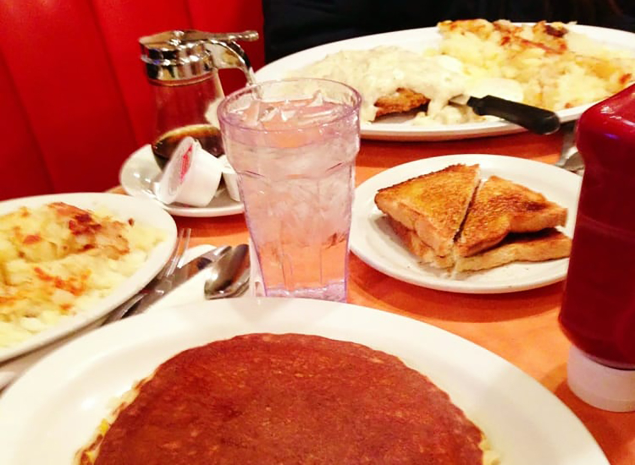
The overall length of the glass of water at column 296, row 181 works out to 138 mm.
Width-wise, the glass of water at column 296, row 181 comes in at 73 mm.
In terms of distance to the camera, between the saucer at column 151, row 173 and the buttered toast at column 473, row 219 the larger belongs to the saucer.
